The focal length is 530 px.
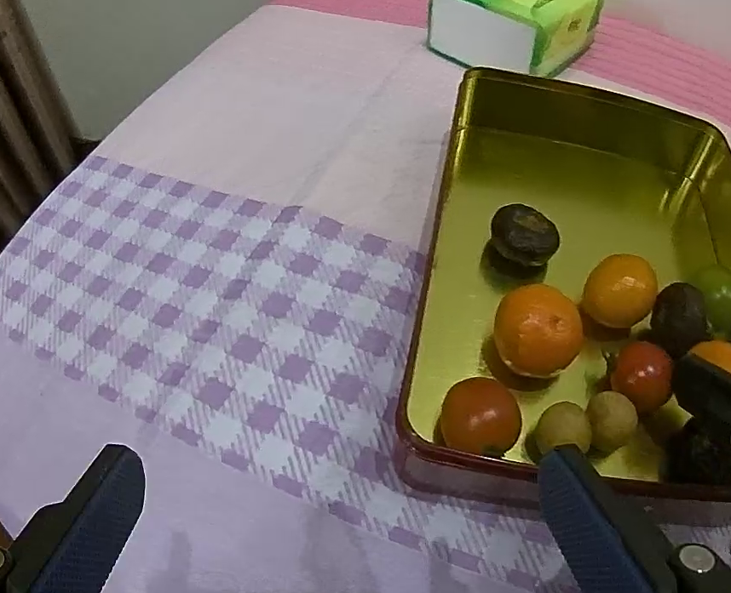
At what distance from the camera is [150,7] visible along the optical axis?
677 millimetres

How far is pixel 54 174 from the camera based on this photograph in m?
1.009

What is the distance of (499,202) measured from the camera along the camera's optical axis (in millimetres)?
290

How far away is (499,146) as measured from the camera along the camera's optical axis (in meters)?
0.318

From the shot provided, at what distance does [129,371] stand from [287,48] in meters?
0.297

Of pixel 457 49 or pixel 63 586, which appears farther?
pixel 457 49

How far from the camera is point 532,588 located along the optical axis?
0.584ft

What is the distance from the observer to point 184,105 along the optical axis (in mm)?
355

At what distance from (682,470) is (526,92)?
0.230 meters

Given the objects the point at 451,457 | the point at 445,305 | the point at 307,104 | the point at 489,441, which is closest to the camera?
the point at 451,457

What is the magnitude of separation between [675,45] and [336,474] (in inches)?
20.35

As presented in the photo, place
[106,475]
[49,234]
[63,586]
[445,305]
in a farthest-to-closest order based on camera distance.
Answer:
[49,234]
[445,305]
[106,475]
[63,586]

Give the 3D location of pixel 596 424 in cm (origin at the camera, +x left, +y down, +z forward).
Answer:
(-9.6, 5.2, 19.8)

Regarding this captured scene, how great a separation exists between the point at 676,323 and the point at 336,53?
321 millimetres

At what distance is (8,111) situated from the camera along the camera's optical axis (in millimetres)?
820

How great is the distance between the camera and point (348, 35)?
0.411m

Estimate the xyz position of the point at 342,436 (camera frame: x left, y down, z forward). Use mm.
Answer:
(9, 59, 215)

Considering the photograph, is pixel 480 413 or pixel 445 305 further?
pixel 445 305

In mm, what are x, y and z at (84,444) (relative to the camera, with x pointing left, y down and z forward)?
(130, 69, 212)

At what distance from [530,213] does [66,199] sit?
284 millimetres

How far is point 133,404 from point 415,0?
44.1cm

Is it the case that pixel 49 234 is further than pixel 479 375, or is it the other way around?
pixel 49 234

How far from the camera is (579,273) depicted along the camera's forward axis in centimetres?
26.2
